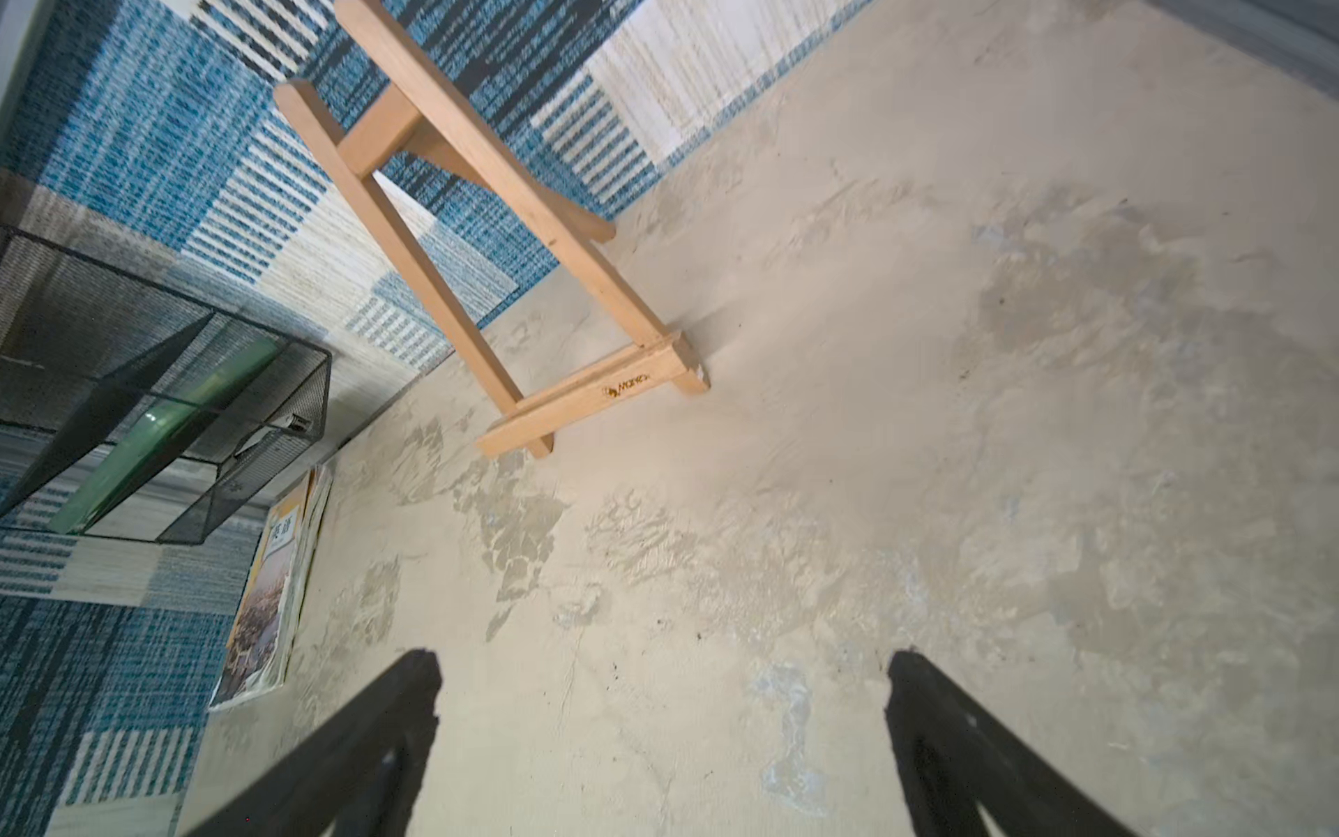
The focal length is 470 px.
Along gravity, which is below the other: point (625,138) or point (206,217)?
point (625,138)
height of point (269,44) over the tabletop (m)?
about 0.268 m
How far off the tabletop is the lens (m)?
about 0.260 m
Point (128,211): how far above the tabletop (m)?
about 0.289 m
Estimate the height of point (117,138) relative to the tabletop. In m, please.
about 0.313 m
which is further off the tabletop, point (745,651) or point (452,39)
point (452,39)
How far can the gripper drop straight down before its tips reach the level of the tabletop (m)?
about 0.170 m
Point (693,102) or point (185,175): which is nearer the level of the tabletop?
point (693,102)
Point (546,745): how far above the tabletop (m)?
about 0.000 m
